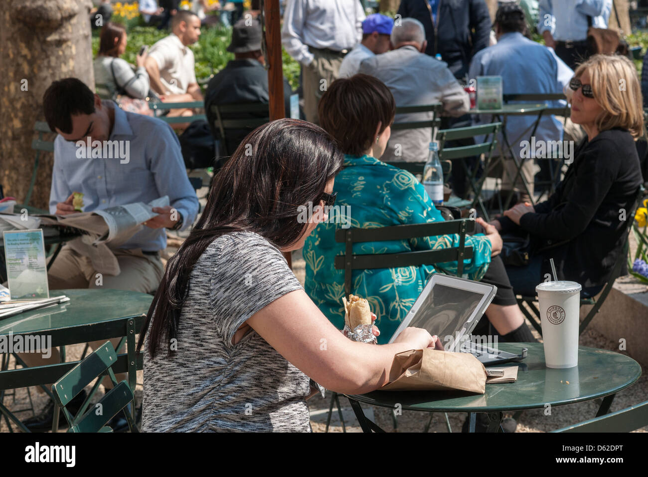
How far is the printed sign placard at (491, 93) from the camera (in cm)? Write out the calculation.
Endpoints: (489, 75), (489, 110)
Physical span ≈ 27.6 cm
Apparent span = 110 − 75 = 35 px
Focal length ≈ 740 px
Depth = focal length × physical span / apparent span = 740 × 27.6 / 35 = 583.5 cm
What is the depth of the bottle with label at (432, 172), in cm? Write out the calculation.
Endpoints: (434, 141), (434, 203)
Physical span ≈ 34.2 cm
Apparent span = 203 − 141 = 62 px
Depth = focal length × physical span / apparent span = 740 × 34.2 / 62 = 408.2 cm
